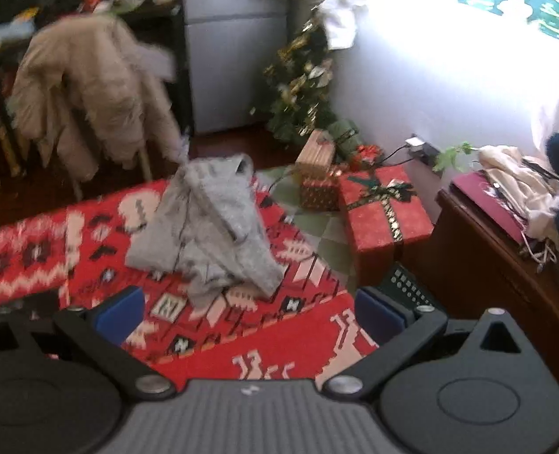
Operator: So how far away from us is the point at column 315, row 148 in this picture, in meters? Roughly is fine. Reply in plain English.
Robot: The distance between the lens and the point at column 315, row 148 is 1.21 m.
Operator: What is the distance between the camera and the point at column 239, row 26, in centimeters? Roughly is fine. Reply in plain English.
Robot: The point at column 239, row 26 sits 133 cm from the camera.
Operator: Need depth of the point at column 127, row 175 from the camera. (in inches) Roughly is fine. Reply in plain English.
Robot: From the viewpoint of this photo, the point at column 127, row 175 is 54 in away.
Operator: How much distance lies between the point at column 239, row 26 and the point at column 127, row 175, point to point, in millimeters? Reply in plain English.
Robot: A string stretched from the point at column 239, row 26 to the point at column 127, row 175 would measure 887 mm.
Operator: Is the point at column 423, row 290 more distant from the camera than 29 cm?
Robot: yes
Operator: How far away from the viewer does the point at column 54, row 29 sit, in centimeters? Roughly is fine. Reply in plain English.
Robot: The camera sees the point at column 54, row 29 at a depth of 71 cm.
